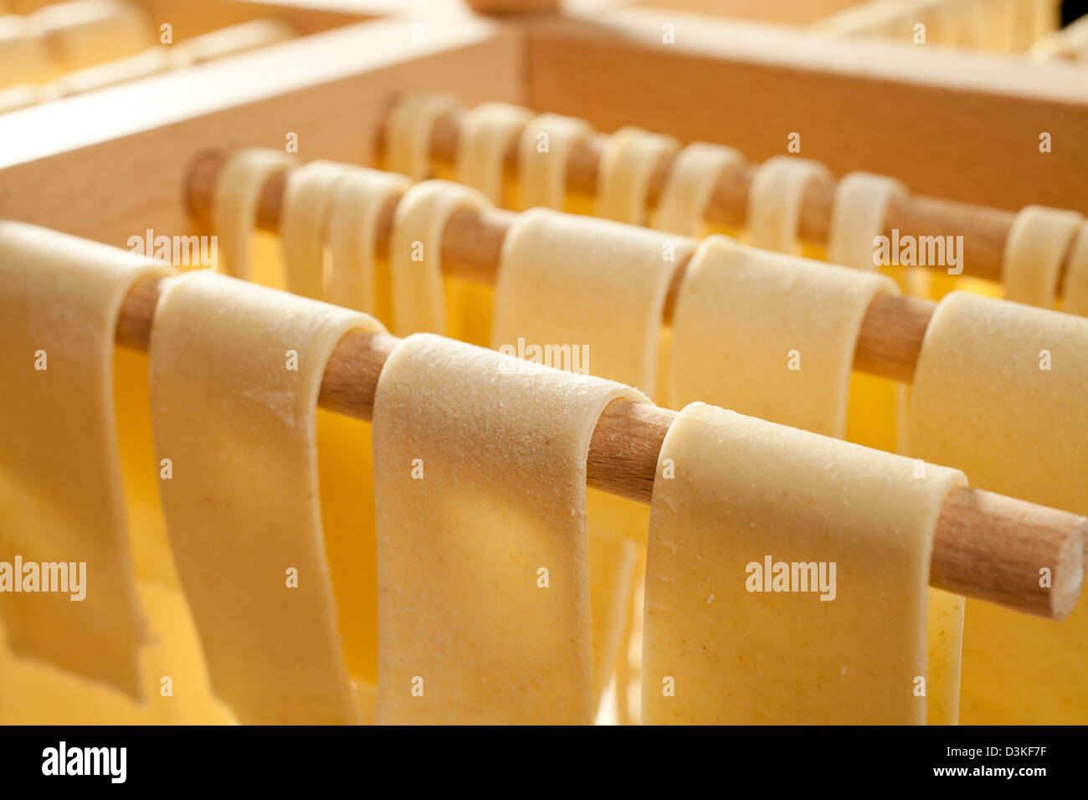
(1) The wooden dowel rod @ (490, 228) is how far from the camera?
Solution: 0.362 m.
